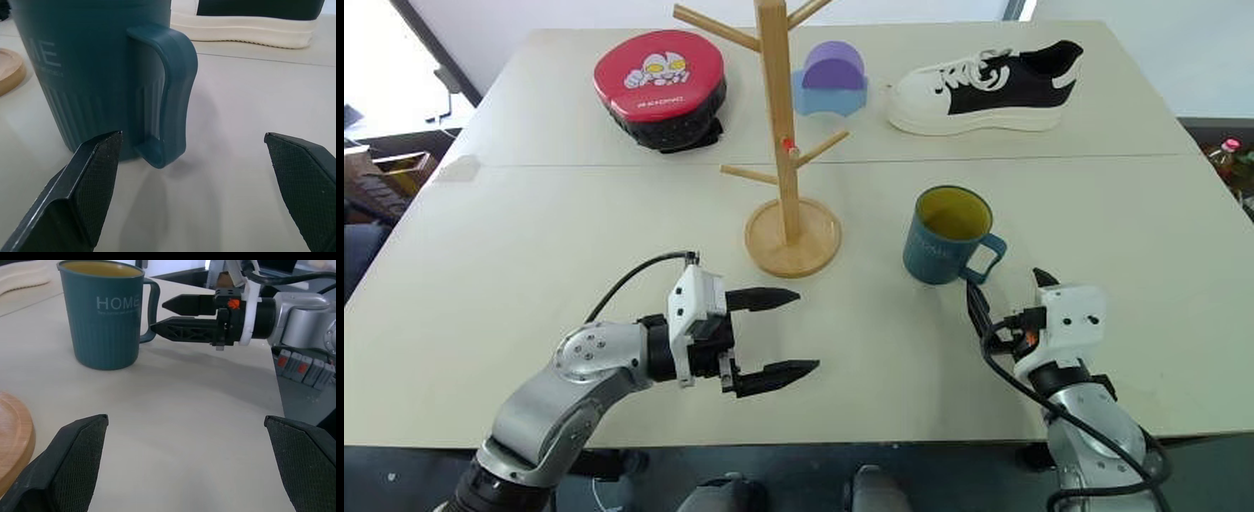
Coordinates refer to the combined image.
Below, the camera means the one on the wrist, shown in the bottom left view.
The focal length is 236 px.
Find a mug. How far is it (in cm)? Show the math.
Location: (106, 320)
Edges: (67, 314), (140, 314)
Size in the image = 140 - 67 = 73 px
Physical size: about 7.2 cm
Distance from the camera = focal length * physical size / size in the image = 236 * 7.2 / 73 = 23.3 cm
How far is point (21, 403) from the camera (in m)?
0.188
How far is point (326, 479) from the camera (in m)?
0.065
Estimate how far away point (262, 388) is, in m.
0.278
